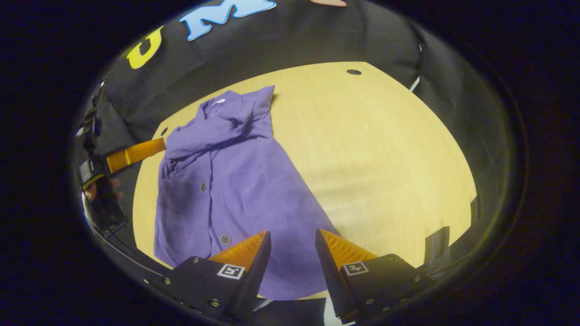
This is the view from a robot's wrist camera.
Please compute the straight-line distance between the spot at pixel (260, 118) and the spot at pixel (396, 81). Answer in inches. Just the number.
18.0
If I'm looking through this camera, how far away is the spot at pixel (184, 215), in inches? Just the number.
8.3
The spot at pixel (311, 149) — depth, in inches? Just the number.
9.5
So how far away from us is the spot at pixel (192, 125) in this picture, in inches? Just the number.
15.0
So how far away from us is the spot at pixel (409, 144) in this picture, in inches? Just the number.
7.7
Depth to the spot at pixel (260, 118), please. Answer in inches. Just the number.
11.4
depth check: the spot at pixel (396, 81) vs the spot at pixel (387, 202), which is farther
spot at pixel (396, 81)
